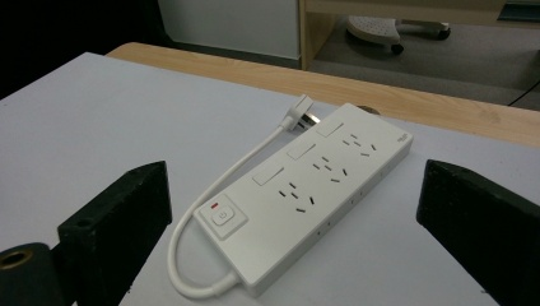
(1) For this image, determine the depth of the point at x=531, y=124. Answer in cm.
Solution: Looks like 33.4cm.
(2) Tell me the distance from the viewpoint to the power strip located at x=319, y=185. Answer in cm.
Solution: It's about 24.8cm away.
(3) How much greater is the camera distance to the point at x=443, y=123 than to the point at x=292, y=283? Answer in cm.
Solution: The point at x=443, y=123 sits 13.4cm further back.
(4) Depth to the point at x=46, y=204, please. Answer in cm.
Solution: I'd estimate 29.4cm.
